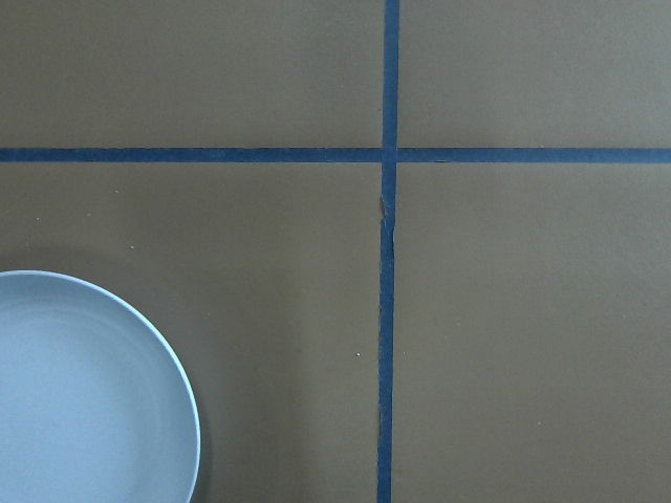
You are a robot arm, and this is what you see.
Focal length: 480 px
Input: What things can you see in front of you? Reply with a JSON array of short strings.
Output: ["round plate", "brown surface", "blue lines"]
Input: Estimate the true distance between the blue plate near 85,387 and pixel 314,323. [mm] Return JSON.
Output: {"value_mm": 170}
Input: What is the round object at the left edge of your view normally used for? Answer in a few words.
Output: Holding or serving food
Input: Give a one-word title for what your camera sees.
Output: Plate
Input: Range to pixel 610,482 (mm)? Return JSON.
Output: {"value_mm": 344}
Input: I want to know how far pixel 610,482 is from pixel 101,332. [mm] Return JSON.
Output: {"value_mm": 377}
